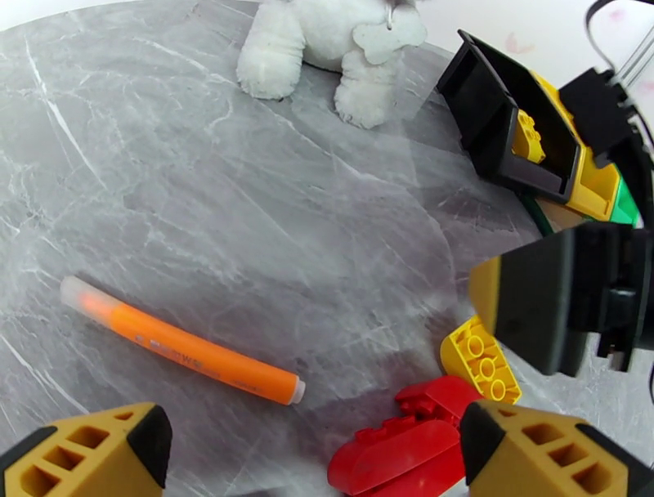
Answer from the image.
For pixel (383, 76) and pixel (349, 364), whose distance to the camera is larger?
pixel (383, 76)

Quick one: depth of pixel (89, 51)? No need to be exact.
around 23 cm

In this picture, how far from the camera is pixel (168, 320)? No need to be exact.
around 16 cm

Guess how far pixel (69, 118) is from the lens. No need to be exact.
around 19 cm

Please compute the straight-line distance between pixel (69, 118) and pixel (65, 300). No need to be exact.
around 15 cm

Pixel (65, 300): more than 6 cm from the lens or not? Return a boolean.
true

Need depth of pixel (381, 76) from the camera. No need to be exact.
around 23 cm

